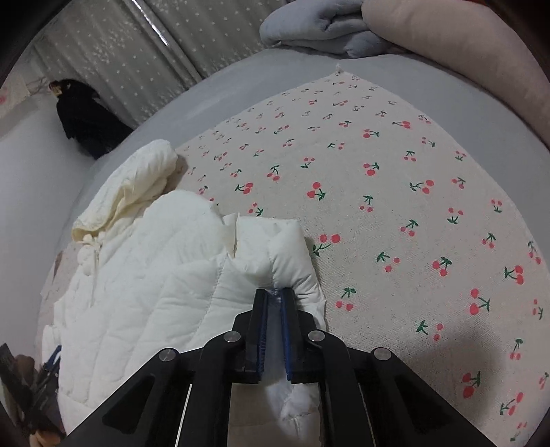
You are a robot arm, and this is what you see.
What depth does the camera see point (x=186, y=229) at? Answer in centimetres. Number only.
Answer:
14.6
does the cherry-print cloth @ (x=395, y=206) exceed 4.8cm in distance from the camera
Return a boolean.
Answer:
True
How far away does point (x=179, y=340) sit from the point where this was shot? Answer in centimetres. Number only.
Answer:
11.1
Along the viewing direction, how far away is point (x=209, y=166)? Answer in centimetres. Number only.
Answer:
23.4
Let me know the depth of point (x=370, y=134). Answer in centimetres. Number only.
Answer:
15.9
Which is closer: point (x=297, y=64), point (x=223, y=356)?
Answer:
point (x=223, y=356)
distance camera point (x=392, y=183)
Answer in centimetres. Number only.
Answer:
12.8
